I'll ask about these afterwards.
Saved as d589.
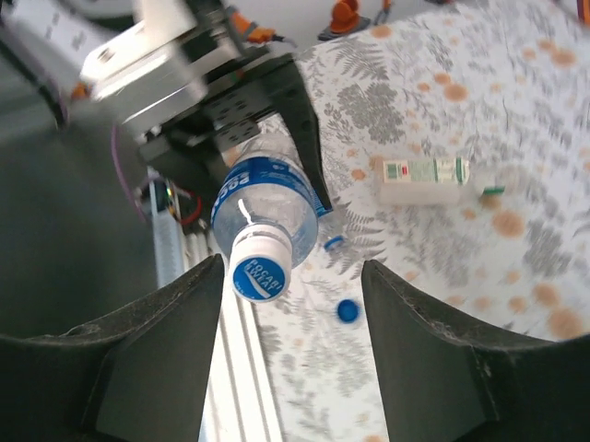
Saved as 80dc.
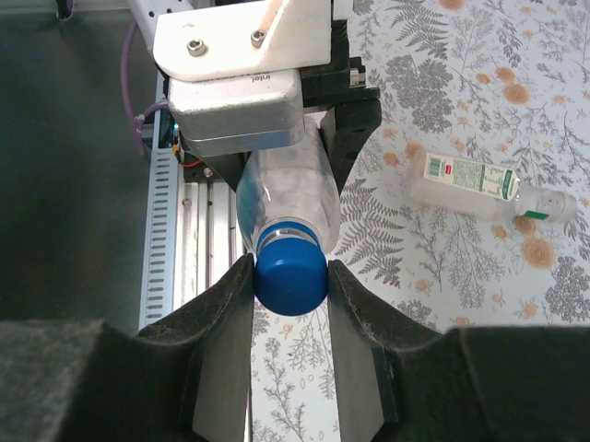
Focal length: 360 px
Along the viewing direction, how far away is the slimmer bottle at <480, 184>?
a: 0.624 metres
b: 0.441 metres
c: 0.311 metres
b
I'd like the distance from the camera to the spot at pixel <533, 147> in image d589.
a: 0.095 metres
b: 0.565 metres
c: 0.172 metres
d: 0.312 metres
b
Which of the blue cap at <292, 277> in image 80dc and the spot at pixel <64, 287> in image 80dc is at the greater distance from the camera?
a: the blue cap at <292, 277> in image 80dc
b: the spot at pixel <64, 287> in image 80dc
b
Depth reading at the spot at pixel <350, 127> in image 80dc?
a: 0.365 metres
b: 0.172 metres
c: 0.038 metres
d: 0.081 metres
b
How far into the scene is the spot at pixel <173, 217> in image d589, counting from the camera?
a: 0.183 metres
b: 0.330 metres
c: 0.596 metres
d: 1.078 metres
c
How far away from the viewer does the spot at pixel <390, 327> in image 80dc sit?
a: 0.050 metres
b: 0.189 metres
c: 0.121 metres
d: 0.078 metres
d
